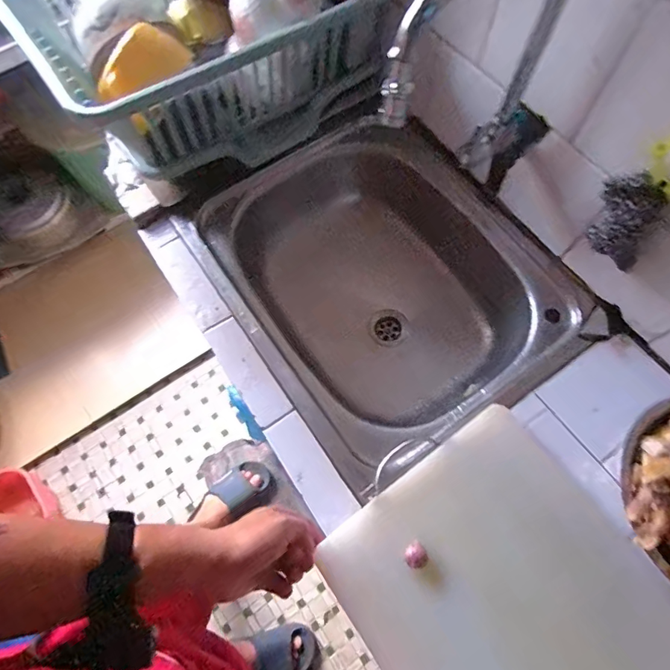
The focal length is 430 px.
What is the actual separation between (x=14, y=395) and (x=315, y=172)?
1570mm

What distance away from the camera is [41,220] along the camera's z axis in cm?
136.4

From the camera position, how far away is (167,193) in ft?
1.984

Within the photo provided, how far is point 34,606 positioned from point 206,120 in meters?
0.530

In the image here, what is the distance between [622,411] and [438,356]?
10.21 inches

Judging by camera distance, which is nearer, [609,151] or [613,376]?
[609,151]

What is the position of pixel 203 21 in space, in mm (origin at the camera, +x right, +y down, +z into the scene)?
(-178, -425, 579)

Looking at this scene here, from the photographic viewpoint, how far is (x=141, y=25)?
0.509 meters

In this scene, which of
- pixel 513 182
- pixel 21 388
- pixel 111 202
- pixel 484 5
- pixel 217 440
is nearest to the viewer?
pixel 484 5

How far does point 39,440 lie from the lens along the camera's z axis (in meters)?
1.654

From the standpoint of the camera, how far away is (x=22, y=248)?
4.560ft

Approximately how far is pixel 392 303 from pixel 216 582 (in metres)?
0.486

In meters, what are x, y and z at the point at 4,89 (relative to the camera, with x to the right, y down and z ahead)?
(-0.822, -0.611, 1.063)

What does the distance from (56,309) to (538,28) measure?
168.8 cm

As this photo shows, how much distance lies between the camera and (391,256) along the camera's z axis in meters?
0.733

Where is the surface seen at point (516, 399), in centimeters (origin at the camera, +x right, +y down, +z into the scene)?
(22.3, 8.0, 52.6)

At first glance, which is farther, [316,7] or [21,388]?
[21,388]

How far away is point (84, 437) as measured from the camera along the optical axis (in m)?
1.279

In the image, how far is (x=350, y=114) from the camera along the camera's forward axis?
675 mm

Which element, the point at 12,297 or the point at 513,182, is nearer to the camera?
the point at 513,182

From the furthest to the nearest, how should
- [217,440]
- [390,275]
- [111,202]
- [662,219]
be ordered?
1. [111,202]
2. [217,440]
3. [390,275]
4. [662,219]

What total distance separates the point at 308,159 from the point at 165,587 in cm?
59.0

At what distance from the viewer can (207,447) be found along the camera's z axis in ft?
4.144
